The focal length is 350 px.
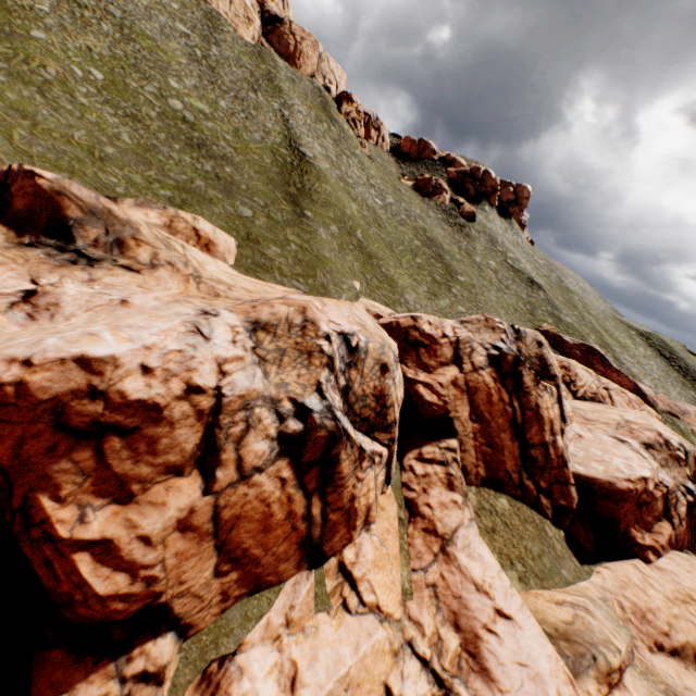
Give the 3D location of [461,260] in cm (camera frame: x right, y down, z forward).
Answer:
(1560, -1202, 4778)

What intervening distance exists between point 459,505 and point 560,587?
7.35 meters

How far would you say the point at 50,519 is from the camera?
26.5ft

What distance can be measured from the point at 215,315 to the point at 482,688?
625 inches

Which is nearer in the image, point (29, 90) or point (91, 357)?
point (91, 357)

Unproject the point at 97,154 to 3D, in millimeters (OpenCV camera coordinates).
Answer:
(-15791, -12160, 21922)

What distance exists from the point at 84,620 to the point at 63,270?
38.0 ft

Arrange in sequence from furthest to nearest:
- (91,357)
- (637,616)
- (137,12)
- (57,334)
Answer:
(137,12) > (637,616) > (57,334) > (91,357)

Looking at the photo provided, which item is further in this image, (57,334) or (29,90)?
(29,90)

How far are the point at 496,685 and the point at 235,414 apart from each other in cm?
1293

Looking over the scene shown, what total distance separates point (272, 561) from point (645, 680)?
1914cm

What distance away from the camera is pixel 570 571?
19.6 m

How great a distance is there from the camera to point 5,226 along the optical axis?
46.8 feet

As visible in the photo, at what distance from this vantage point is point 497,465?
21188 millimetres

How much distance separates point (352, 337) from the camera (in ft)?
47.1

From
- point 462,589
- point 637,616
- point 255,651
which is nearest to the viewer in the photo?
point 255,651

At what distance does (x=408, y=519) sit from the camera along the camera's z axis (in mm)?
16844

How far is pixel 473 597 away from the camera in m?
14.4

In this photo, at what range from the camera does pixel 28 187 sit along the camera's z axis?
14.6 metres

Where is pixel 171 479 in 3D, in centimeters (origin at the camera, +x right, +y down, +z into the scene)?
(-481, 357, 948)

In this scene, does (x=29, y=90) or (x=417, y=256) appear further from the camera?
(x=417, y=256)

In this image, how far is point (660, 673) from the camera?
666 inches

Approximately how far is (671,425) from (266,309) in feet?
177
